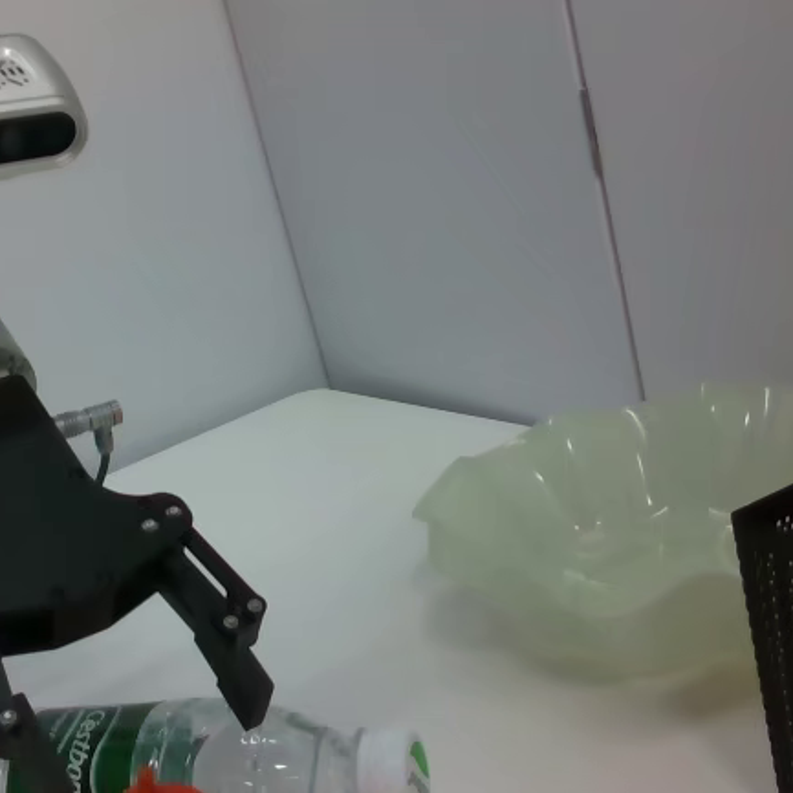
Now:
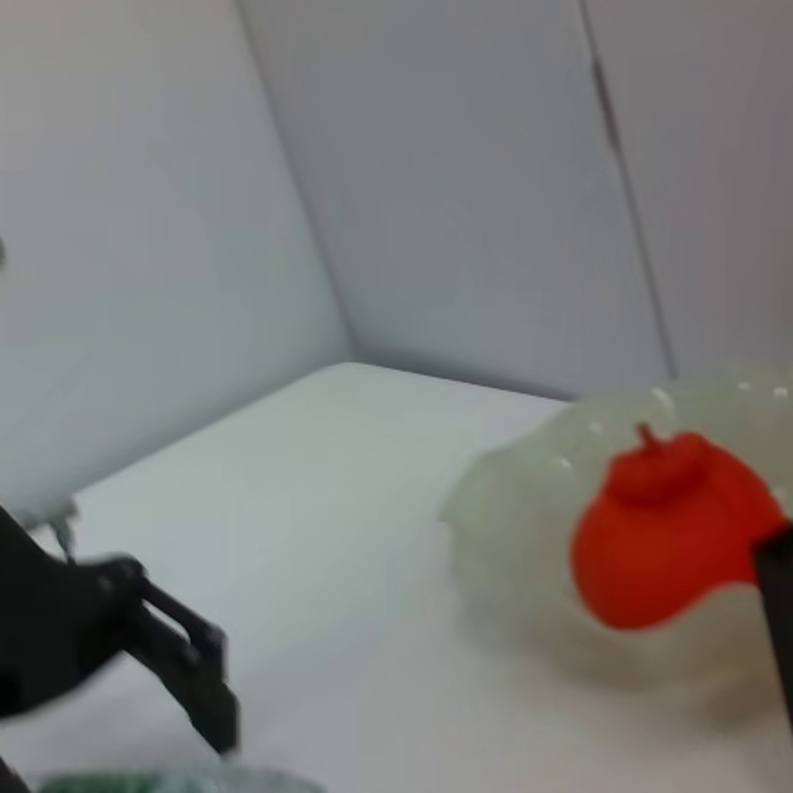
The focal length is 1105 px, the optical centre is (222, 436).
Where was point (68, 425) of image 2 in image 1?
hidden
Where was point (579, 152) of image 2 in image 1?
[562, 180]
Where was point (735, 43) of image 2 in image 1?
[718, 74]
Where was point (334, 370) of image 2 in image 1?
[307, 395]
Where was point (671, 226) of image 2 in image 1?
[648, 252]
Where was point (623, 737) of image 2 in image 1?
[595, 725]
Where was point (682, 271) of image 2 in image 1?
[656, 297]
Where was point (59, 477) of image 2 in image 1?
hidden
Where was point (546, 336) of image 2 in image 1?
[520, 362]
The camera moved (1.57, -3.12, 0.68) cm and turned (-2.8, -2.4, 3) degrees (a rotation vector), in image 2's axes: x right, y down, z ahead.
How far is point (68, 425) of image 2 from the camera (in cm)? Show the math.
In image 1: hidden, so can't triangulate
Estimated depth ≈ 92.2 cm
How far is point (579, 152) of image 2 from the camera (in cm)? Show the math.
In image 1: (562, 180)
Lens distortion: small
Corrected for the turn = (562, 180) rotated by (2.8, 2.4, -3) degrees = (602, 99)
Disparity in y = 99 − 152 = -53 px
Pixels from centre = 99 − 436 = -337 px
Depth = (focal length × move down − pixels from centre × move ahead) / disparity = (1105 × (-3.12) − (-337) × 0.68) / (-53) = (-3447.6 − (-229.16)) / (-53) = -3218.44 / (-53) = 60.7 cm
